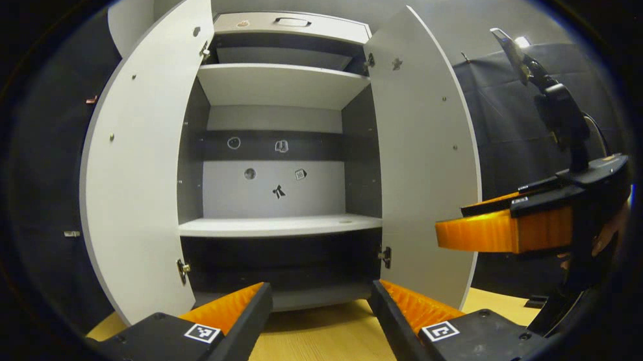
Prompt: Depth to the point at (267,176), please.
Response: The distance from the camera to the point at (267,176) is 0.680 metres.

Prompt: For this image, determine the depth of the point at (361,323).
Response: Relative to the camera, the point at (361,323) sits at a depth of 0.443 metres.

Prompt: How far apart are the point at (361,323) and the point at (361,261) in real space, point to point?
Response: The straight-line distance between the point at (361,323) and the point at (361,261) is 0.224 metres.

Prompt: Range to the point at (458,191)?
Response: Seen from the camera, the point at (458,191) lies at a depth of 0.279 metres.

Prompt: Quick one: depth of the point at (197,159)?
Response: The depth of the point at (197,159) is 0.541 metres.

